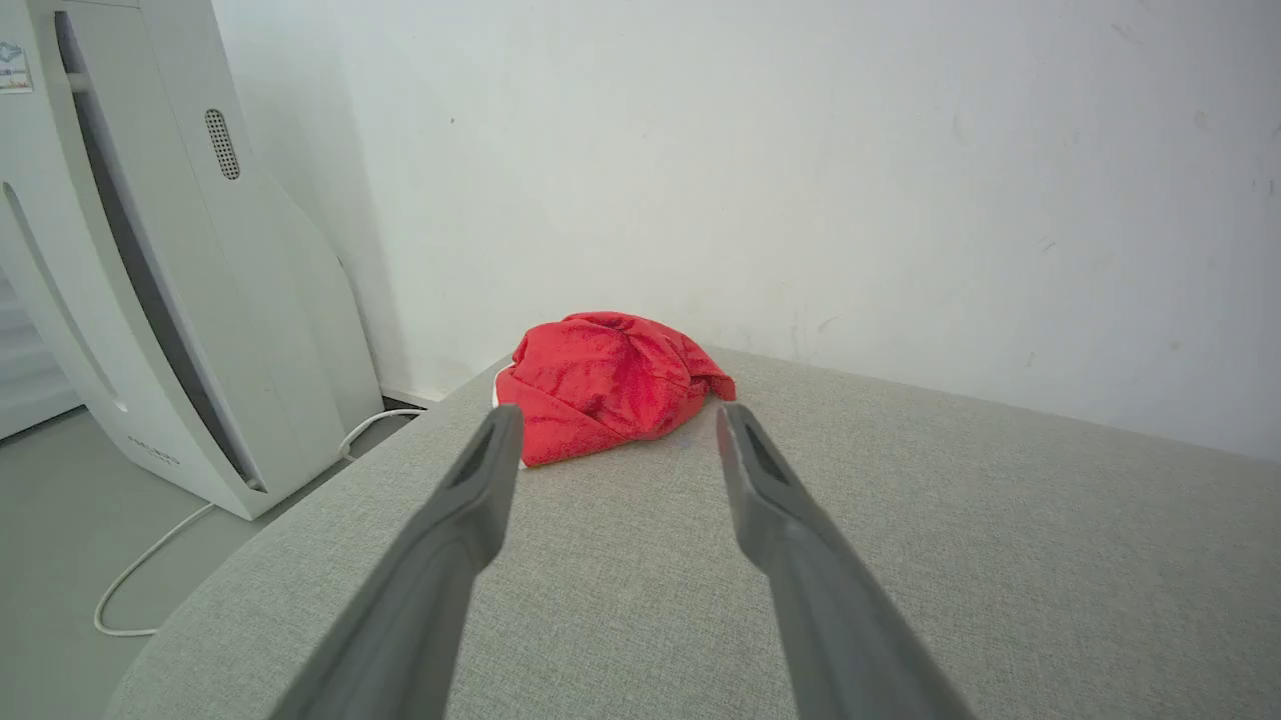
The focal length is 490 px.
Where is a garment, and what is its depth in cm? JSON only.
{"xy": [604, 384], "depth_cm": 34.5}
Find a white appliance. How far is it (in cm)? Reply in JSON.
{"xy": [150, 301], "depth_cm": 61.1}
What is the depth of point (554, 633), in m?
0.241
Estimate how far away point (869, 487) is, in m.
0.319
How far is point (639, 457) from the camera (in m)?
0.350
